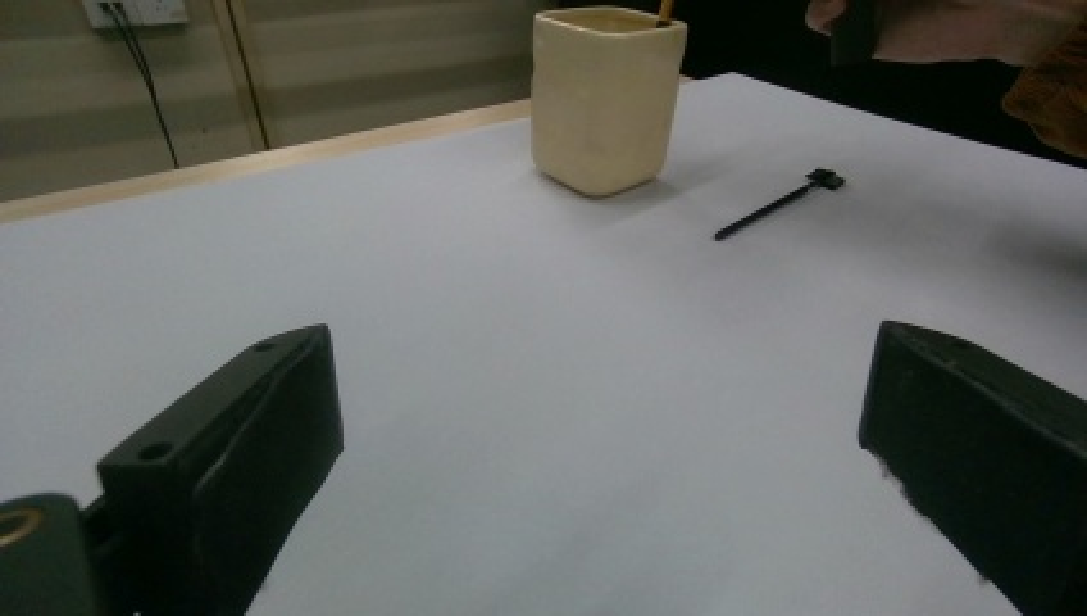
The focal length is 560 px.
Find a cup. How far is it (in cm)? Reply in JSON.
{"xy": [606, 55], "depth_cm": 33.6}
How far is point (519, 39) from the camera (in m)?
1.729
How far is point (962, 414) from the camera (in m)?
0.071
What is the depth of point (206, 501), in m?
0.059
